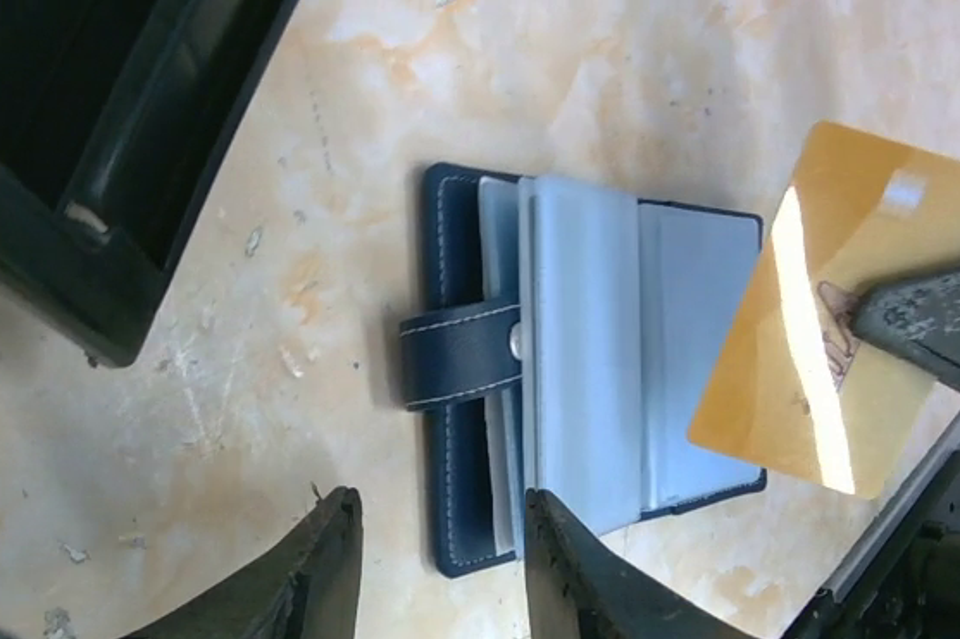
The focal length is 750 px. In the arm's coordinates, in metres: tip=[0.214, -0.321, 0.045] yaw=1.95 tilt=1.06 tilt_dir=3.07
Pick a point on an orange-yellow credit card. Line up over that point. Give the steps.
Orange-yellow credit card: at (893, 212)
Where the gripper would land: (351, 496)
Offset right in the picture: about 0.101 m
Offset up in the picture: about 0.068 m
Picture right, in the arm's axes = (cos(yaw), sin(yaw)) = (cos(1.95), sin(1.95)) = (-0.370, 0.929)
Picture up, in the arm's axes = (-sin(yaw), cos(yaw)) = (-0.929, -0.370)
Move = offset right * picture right + offset up * picture up = 0.101 * (-0.370, 0.929) + 0.068 * (-0.929, -0.370) = (-0.101, 0.069) m
New position = tip + move = (0.214, -0.321) + (-0.101, 0.069) = (0.113, -0.252) m
Distance to move = sqrt((-0.101)^2 + 0.069^2) = 0.122 m
Lined up to begin with (within 0.02 m)? 0.122 >= 0.02, so no
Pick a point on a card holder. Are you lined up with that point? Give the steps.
Card holder: at (583, 278)
Where the gripper would land: (351, 496)
Offset right in the picture: about 0.055 m
Offset up in the picture: about 0.056 m
Picture right, in the arm's axes = (cos(yaw), sin(yaw)) = (cos(1.95), sin(1.95)) = (-0.370, 0.929)
Picture up, in the arm's axes = (-sin(yaw), cos(yaw)) = (-0.929, -0.370)
Move = offset right * picture right + offset up * picture up = 0.055 * (-0.370, 0.929) + 0.056 * (-0.929, -0.370) = (-0.072, 0.030) m
New position = tip + move = (0.214, -0.321) + (-0.072, 0.030) = (0.142, -0.291) m
Distance to move = sqrt((-0.072)^2 + 0.030^2) = 0.078 m
Lined up (within 0.02 m)? 0.078 >= 0.02, so no
